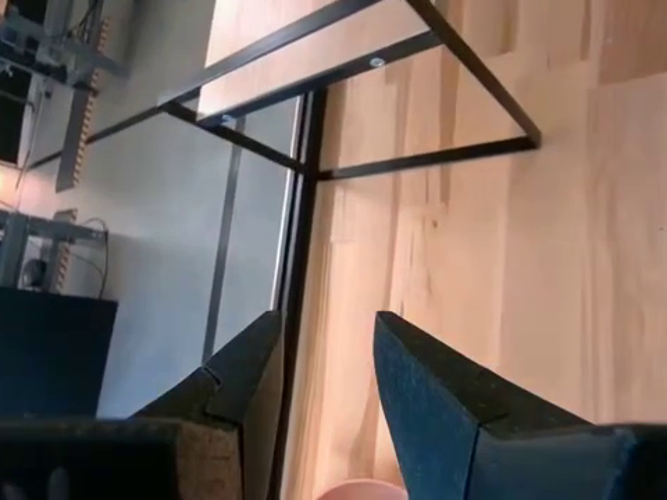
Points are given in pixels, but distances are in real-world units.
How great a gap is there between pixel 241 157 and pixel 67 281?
1.966 meters

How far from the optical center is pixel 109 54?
3.296m

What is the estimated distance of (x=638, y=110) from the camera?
0.944ft

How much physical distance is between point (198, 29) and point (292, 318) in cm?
247.0

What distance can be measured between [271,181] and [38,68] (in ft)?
8.750

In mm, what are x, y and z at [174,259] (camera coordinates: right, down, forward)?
(-816, 46, 2237)

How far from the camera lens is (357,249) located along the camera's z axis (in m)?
0.404

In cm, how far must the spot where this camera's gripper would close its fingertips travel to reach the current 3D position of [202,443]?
7.2

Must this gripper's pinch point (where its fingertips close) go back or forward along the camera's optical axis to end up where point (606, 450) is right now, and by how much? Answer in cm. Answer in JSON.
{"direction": "back", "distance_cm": 6.9}

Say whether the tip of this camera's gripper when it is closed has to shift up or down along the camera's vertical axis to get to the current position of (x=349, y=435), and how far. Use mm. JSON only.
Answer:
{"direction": "down", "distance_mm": 133}

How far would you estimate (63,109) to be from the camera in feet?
12.643

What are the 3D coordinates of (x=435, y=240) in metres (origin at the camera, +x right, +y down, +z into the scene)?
(0.078, -0.007, 0.357)

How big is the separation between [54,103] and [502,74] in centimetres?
479.8

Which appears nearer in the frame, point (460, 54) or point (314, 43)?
point (460, 54)

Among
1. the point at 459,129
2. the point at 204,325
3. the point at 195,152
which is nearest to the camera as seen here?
the point at 459,129

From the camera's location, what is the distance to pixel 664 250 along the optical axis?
26.6 centimetres

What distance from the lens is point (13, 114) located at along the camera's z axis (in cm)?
393.8

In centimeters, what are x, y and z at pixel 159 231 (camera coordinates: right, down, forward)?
(-96.2, -10.3, 239.9)

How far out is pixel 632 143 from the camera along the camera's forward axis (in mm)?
286

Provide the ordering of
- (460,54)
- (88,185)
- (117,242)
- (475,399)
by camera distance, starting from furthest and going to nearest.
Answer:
(88,185) → (117,242) → (460,54) → (475,399)

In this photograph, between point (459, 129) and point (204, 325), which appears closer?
point (459, 129)

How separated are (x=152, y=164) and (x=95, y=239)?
0.781 metres

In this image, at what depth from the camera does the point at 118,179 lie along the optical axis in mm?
2855

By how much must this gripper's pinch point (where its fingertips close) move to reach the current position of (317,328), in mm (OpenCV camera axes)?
(-16, 52, 306)

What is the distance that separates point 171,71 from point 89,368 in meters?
1.777

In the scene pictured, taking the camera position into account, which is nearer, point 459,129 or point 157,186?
point 459,129

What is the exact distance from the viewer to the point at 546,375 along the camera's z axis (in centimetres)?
29.0
